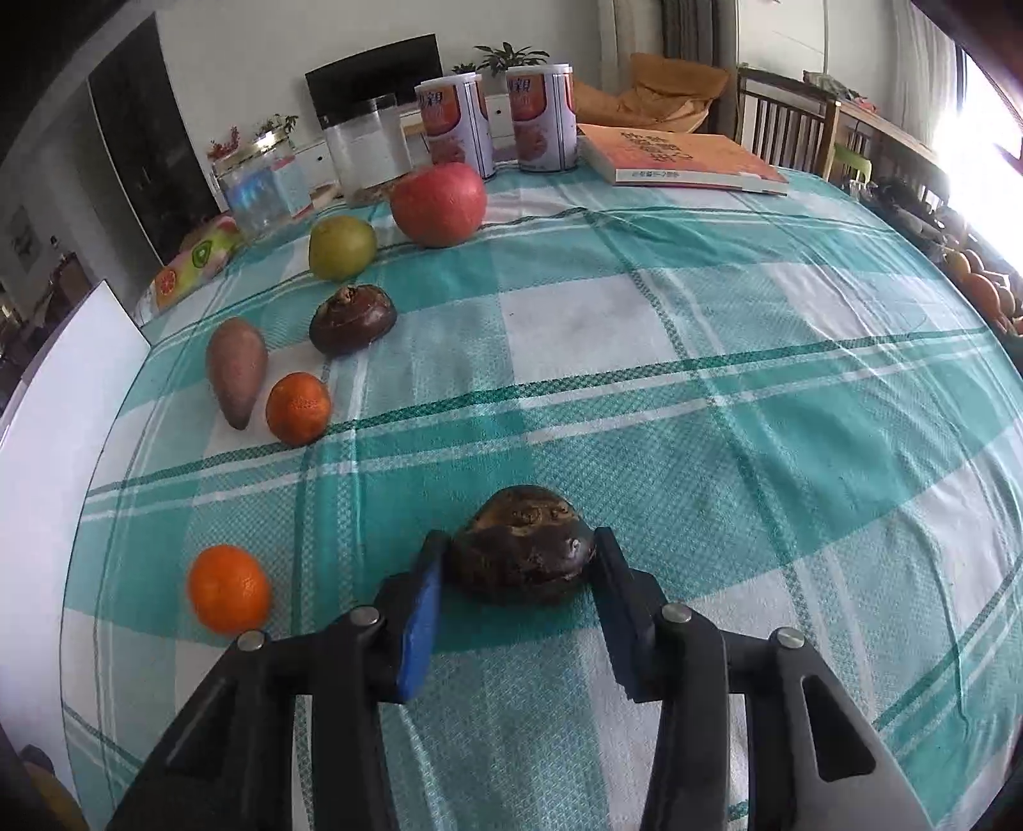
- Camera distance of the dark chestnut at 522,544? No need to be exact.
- 10cm
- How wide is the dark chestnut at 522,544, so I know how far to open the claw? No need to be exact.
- 4cm
